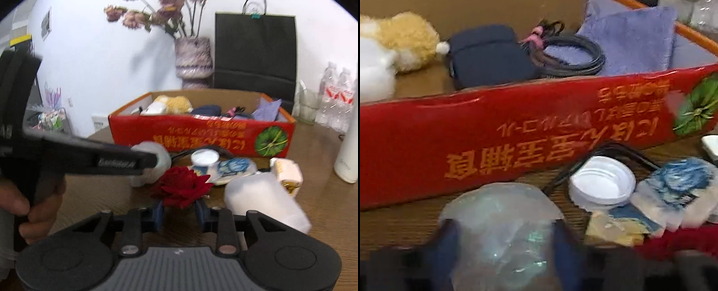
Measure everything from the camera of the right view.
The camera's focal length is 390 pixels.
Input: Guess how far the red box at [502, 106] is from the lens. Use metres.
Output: 0.207
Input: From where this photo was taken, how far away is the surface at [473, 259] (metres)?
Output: 0.138
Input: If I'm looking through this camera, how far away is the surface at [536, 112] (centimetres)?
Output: 21.9
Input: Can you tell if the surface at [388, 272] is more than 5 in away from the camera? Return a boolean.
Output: false
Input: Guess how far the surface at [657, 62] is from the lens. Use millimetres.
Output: 351
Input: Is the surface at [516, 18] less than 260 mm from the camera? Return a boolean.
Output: false
